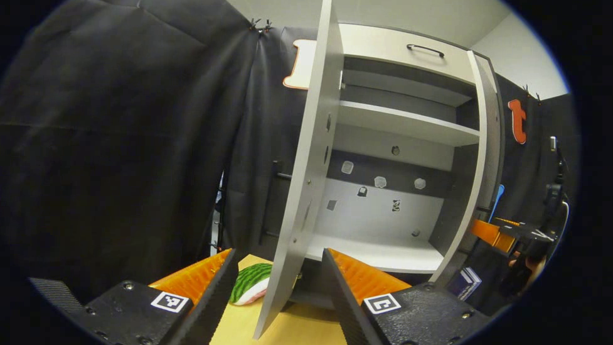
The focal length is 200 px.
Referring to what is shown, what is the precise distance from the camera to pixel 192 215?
65.1cm

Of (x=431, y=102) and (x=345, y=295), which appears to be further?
(x=431, y=102)

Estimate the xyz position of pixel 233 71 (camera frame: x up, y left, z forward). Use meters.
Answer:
(0.463, 0.282, 0.674)

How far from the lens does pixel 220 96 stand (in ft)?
2.12

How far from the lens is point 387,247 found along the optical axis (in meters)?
0.61

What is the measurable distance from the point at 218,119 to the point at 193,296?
2.378ft

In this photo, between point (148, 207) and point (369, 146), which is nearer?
point (148, 207)

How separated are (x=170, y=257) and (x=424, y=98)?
3.811 ft

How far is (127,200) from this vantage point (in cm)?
36.4

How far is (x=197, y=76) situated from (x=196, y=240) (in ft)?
2.36

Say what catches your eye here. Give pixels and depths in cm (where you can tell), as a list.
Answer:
- pale wooden counter (293, 343)
- white shelved cabinet (401, 123): 52.9 cm

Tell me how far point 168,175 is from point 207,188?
0.698ft

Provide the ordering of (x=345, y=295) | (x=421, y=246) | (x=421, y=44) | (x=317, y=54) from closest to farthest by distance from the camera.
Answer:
(x=345, y=295), (x=317, y=54), (x=421, y=44), (x=421, y=246)

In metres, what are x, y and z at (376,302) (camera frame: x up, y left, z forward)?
(-0.066, -0.034, 0.069)

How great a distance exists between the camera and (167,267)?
1.722ft

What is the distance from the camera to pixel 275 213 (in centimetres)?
86.0

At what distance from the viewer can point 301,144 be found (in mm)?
232

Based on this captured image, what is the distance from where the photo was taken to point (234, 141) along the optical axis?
0.78 meters
